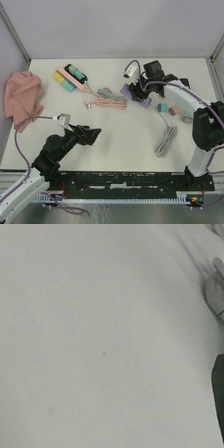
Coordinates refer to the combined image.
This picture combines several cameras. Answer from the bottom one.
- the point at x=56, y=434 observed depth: 306 mm
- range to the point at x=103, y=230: 427 mm
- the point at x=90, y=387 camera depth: 342 mm
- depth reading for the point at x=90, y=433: 325 mm
